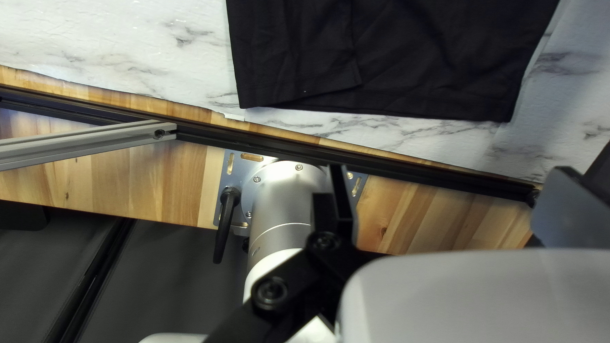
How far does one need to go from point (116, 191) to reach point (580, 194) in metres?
0.472

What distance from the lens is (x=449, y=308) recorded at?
0.068m

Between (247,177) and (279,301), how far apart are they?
14.47 inches

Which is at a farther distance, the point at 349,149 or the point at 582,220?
the point at 349,149

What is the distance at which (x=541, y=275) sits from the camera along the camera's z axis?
0.075m

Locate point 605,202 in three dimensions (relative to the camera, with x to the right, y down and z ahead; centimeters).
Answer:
(9.9, 1.0, 12.0)

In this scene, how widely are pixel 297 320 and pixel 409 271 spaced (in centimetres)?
4.1

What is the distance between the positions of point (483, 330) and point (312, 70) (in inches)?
13.81

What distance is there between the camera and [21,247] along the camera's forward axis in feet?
2.517

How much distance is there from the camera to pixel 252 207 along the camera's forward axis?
0.469m

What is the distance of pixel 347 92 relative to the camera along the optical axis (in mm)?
403

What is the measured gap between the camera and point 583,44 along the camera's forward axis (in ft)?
1.319

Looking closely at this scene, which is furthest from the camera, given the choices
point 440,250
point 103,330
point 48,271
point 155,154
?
point 48,271

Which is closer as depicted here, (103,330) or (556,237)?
(556,237)

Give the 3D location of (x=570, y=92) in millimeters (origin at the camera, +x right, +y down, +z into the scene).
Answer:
(315, -94, 430)

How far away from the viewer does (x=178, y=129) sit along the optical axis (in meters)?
0.401

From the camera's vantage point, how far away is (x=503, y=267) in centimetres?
7.7

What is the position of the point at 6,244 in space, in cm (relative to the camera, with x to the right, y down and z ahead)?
(-66.3, 16.2, 76.4)

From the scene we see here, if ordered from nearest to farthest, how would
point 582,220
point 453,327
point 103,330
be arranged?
point 453,327 → point 582,220 → point 103,330

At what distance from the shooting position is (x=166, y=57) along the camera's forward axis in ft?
1.216

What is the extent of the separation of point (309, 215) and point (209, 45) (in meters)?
0.206

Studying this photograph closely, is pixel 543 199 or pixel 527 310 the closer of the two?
pixel 527 310

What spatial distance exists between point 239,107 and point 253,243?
6.12 inches
